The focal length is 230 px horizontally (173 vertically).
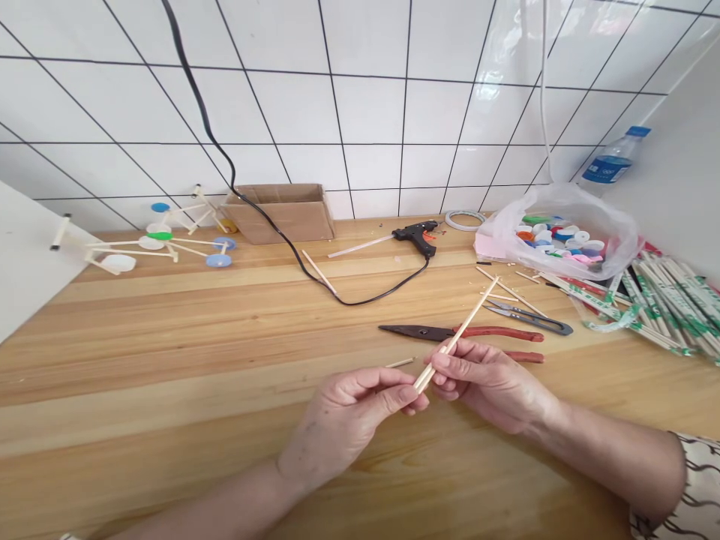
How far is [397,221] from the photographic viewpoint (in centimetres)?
50.7

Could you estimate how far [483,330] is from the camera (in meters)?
0.268

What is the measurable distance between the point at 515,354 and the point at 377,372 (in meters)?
0.170

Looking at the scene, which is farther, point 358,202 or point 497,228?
point 358,202

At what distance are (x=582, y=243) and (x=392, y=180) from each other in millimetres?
399

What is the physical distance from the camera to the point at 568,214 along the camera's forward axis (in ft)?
1.425

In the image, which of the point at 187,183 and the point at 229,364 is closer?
the point at 229,364

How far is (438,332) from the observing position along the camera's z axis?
0.285 m

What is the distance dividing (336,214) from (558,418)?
509 mm

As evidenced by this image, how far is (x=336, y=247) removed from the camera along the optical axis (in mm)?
446

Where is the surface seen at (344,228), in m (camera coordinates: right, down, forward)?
(-0.028, -0.115, 0.502)

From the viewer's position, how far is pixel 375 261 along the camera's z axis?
1.343 feet

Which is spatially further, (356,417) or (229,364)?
(229,364)

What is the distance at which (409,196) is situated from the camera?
18.80 inches

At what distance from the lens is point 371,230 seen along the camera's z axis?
0.484m

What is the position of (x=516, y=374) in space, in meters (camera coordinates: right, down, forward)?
(0.125, 0.112, 0.169)

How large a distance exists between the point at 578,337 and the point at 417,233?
1.063 ft

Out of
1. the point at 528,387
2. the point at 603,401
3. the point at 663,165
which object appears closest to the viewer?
the point at 528,387

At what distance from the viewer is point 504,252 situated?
347 millimetres

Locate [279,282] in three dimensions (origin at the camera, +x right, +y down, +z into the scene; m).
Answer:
(-0.118, 0.025, 0.391)

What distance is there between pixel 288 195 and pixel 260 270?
0.601 ft

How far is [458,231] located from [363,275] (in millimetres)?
240

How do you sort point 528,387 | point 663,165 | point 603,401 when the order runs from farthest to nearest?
point 663,165 → point 603,401 → point 528,387
